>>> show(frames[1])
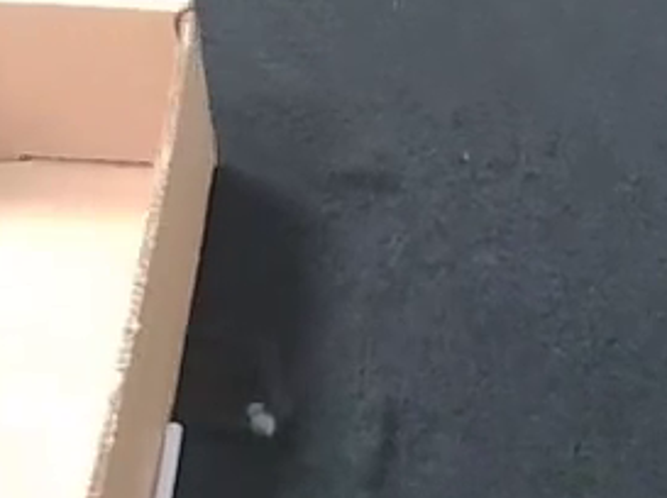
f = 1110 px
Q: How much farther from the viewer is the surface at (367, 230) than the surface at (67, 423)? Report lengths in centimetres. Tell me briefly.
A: Around 4.1 cm deeper.
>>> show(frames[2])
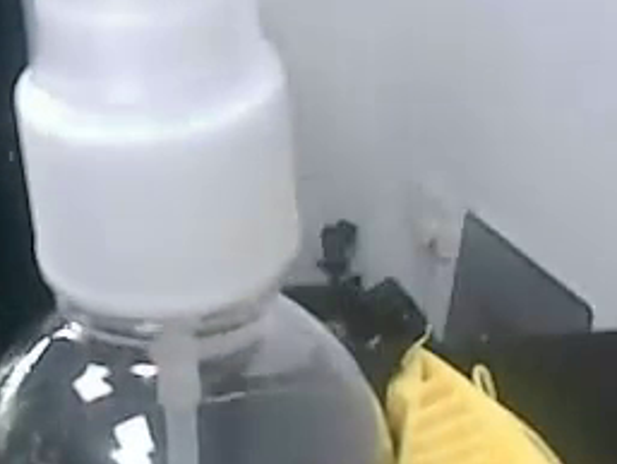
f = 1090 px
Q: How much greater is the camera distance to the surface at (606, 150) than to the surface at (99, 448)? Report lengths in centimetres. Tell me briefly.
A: By about 111.8 cm.
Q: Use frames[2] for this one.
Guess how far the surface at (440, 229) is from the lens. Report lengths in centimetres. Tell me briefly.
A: 157.4 cm or so.
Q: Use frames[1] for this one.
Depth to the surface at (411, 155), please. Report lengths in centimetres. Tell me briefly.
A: I'd say 33.2 cm.
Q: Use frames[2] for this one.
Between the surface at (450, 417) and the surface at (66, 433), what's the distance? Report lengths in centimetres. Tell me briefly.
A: About 3.9 cm, straight-line.
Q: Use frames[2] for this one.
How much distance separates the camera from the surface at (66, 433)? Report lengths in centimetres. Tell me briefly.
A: Close to 10.9 cm.
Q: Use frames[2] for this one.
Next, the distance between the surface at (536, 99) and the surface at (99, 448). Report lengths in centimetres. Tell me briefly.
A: About 127.0 cm apart.
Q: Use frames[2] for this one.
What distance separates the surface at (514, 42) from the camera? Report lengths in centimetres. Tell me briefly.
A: Estimated at 136.6 cm.
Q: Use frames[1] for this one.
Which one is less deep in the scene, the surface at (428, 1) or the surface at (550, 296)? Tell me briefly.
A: It looks like the surface at (550, 296) is nearer.
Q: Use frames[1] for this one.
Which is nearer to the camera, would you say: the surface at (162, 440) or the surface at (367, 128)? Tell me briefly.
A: The surface at (162, 440) is nearer the lens.
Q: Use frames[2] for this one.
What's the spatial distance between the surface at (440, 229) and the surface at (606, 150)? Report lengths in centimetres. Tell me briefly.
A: Somewhere around 38.1 cm.
